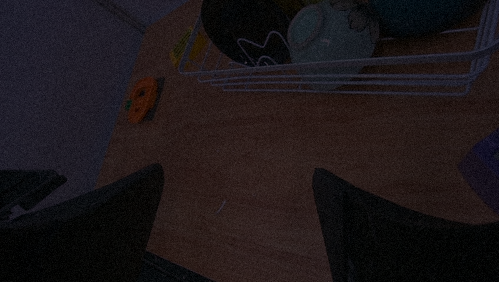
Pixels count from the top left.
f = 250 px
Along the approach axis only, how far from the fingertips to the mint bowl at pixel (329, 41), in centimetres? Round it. ~18 cm
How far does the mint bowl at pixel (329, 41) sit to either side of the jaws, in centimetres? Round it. right 10 cm
